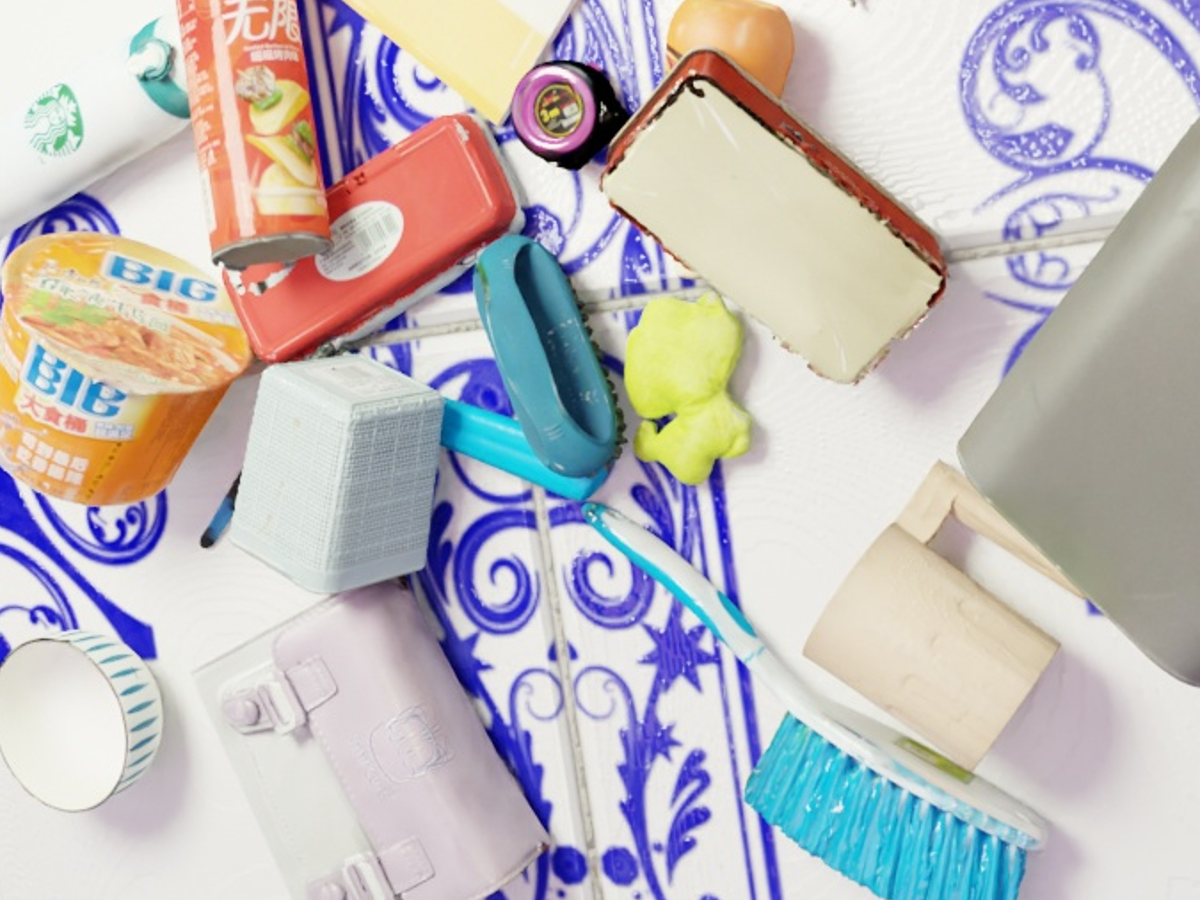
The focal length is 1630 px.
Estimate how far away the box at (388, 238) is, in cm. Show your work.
Edge pixels: (243, 327), (502, 161)
Actual span across the line of sight ≈ 18.3 cm
Apparent span = √((502 − 243)² + (327 − 161)²) = 308 px
Depth = focal length × actual span / apparent span = 1630 × 18.3 / 308 = 96.8 cm
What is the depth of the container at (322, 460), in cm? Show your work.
Edge pixels: (337, 356), (337, 593)
Actual span across the line of sight ≈ 13.7 cm
Apparent span = 593 − 356 = 237 px
Depth = focal length × actual span / apparent span = 1630 × 13.7 / 237 = 94.2 cm
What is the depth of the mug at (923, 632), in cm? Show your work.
Edge pixels: (1011, 526), (879, 709)
Actual span across the line of sight ≈ 11.4 cm
Apparent span = √((1011 − 879)² + (709 − 526)²) = 226 px
Depth = focal length × actual span / apparent span = 1630 × 11.4 / 226 = 82.2 cm
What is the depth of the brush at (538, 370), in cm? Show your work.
Edge pixels: (500, 237), (590, 476)
Actual span across the line of sight ≈ 14.0 cm
Apparent span = √((590 − 500)² + (476 − 237)²) = 255 px
Depth = focal length × actual span / apparent span = 1630 × 14.0 / 255 = 89.5 cm
